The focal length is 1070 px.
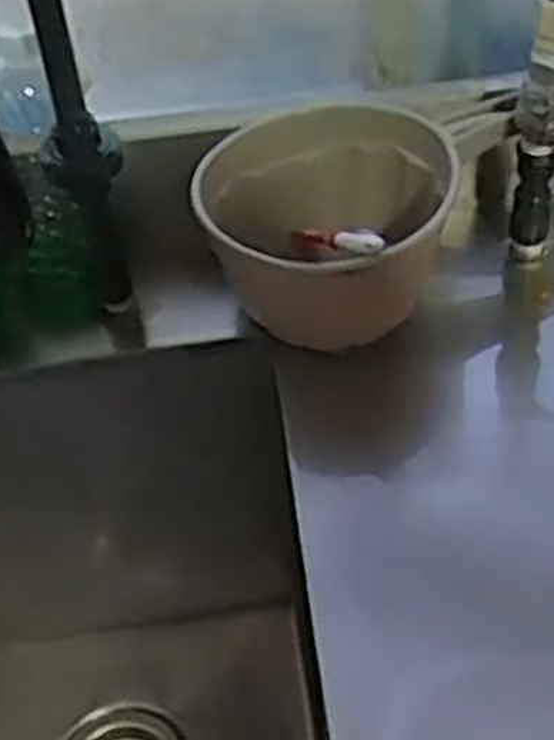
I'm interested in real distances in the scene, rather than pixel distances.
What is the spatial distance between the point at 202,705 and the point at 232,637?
0.070 meters

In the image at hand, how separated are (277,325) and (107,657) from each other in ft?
1.346

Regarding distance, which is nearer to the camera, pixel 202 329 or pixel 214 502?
pixel 202 329

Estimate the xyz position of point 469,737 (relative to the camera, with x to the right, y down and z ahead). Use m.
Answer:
(0.100, 0.190, 0.558)

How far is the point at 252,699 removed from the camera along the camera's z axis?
37.51 inches

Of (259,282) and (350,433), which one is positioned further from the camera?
(350,433)

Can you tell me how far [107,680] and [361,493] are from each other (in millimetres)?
418

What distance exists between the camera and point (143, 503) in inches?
38.38

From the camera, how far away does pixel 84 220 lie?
2.424ft

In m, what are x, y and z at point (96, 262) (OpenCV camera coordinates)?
(-0.129, -0.077, 0.767)

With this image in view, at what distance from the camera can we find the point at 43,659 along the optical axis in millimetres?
977

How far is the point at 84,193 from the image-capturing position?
0.712 m

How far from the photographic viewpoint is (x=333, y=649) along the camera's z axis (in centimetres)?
59.0

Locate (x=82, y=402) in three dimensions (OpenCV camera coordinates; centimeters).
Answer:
(-16.5, 2.7, 91.4)

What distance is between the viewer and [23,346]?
80.8 centimetres

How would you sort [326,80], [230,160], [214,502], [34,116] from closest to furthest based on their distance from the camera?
[34,116]
[230,160]
[326,80]
[214,502]

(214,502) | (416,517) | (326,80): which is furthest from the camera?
(214,502)

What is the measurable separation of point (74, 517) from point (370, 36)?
494 mm

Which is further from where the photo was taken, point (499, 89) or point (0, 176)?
point (499, 89)

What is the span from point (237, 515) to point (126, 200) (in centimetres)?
32.6

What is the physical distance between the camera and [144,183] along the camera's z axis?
77.8 centimetres

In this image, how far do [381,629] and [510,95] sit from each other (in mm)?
372

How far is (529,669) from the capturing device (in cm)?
58.1
